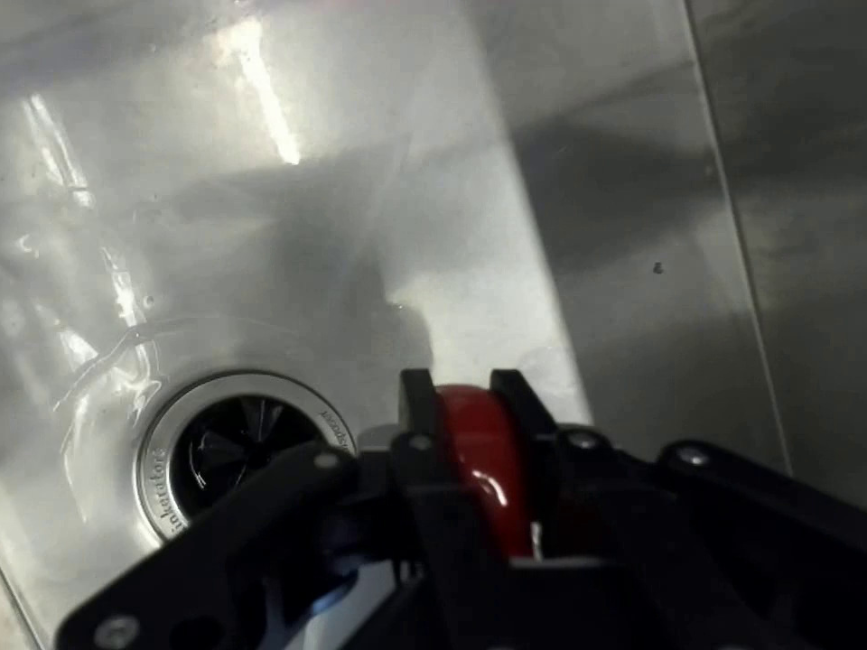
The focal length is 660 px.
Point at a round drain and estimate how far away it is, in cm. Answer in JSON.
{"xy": [247, 413], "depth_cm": 35.5}
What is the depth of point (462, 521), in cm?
9.6
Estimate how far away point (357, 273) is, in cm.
33.7
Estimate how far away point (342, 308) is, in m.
0.34
